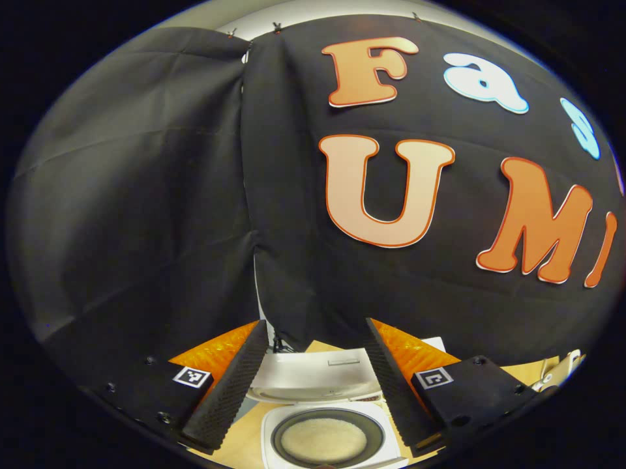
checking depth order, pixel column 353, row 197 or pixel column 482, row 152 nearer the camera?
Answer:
Pixel column 482, row 152.
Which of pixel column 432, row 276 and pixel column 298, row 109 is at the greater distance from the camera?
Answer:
Pixel column 298, row 109.
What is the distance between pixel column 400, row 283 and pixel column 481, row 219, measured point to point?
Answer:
Around 288 mm.
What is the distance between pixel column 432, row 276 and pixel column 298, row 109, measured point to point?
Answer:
Around 675 mm.
